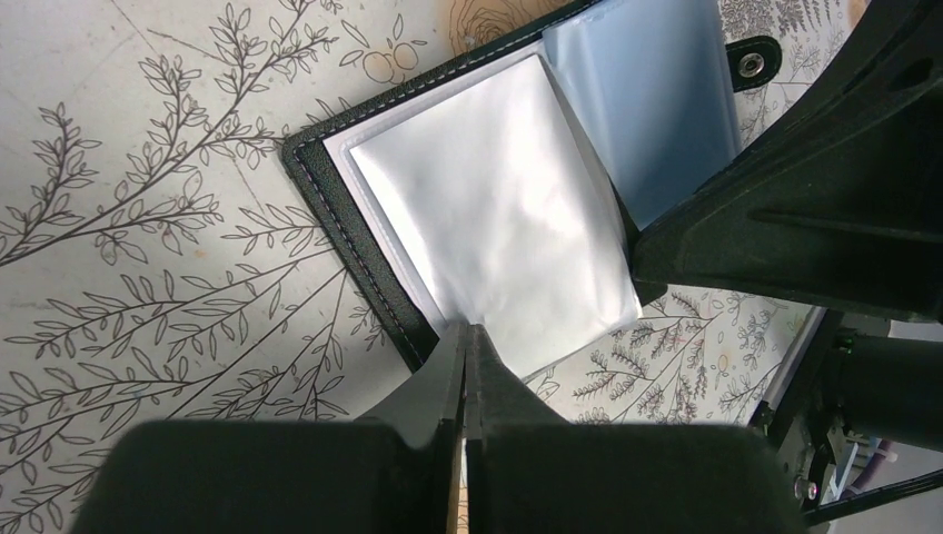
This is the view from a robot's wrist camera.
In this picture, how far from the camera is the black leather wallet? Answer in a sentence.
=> The depth of the black leather wallet is 14.0 cm.
